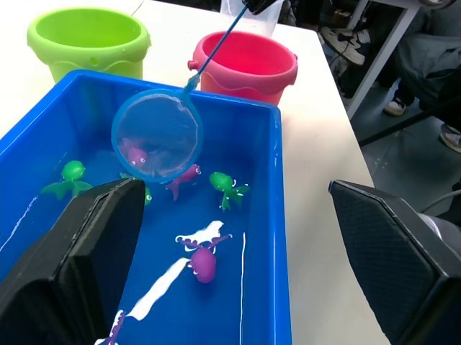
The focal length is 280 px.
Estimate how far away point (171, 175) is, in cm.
22.3
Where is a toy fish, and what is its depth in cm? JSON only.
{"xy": [73, 172], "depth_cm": 22.9}
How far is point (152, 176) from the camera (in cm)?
21.9
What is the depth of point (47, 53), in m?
0.259
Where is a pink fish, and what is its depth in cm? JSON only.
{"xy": [173, 186], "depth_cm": 24.8}
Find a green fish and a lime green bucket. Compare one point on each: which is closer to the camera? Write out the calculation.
Green fish: pixel (221, 181), depth ≈ 24.8 cm
Lime green bucket: pixel (99, 39), depth ≈ 34.1 cm
Comparison: 24.8 < 34.1
Closer: green fish
